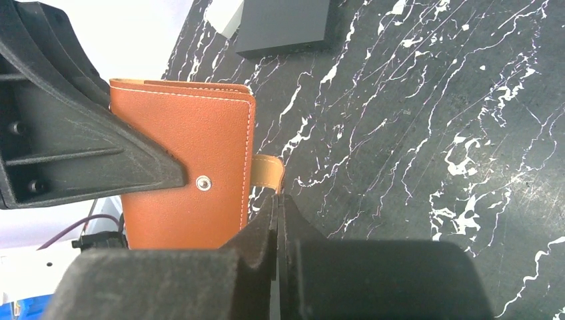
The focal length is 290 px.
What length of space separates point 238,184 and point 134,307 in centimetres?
13.3

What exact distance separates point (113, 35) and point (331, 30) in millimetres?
458

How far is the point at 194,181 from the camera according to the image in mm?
162

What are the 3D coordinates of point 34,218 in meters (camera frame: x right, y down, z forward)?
(-0.582, 0.130, 0.670)

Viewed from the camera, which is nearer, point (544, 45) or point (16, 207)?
point (16, 207)

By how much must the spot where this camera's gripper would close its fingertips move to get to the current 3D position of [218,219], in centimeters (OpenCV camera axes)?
(-3.0, 1.6, 2.0)

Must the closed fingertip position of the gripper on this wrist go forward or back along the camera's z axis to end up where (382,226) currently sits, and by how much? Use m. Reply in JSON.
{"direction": "forward", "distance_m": 0.172}

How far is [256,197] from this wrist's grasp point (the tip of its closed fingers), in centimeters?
28.6

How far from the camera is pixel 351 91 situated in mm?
362

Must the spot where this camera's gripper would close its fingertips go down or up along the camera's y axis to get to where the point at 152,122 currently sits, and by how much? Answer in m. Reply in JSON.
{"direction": "up", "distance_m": 0.039}

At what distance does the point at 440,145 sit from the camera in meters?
0.30

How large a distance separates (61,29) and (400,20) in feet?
1.08

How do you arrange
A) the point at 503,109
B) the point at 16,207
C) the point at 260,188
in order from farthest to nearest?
the point at 260,188 → the point at 503,109 → the point at 16,207

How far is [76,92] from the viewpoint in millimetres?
141

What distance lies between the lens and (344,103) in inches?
14.38

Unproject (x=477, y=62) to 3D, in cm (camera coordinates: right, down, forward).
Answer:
(19.5, -10.1, 28.7)

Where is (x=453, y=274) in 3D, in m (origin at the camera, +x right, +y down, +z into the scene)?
(0.019, 0.012, 0.031)

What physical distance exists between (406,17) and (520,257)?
272 mm

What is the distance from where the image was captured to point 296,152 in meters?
0.40

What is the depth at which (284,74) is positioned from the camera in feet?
1.40

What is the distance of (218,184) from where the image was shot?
162mm

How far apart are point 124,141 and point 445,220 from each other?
11.38 inches

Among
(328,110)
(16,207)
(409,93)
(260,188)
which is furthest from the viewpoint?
(260,188)

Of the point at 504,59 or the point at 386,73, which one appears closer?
the point at 504,59

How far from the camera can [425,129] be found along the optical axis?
1.008ft

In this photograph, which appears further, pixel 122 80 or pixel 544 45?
pixel 544 45
